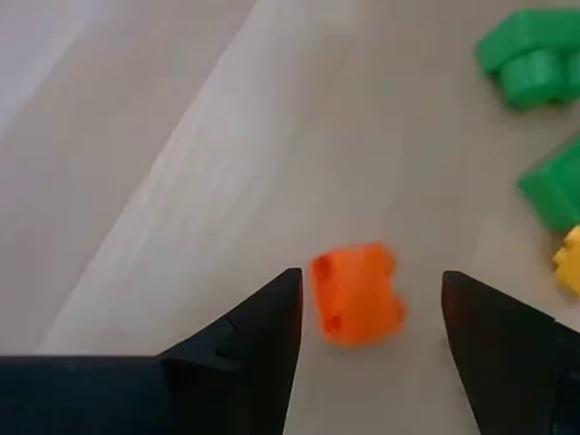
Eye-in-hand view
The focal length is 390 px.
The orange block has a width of 2.6 cm.
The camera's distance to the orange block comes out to 12.8 cm.
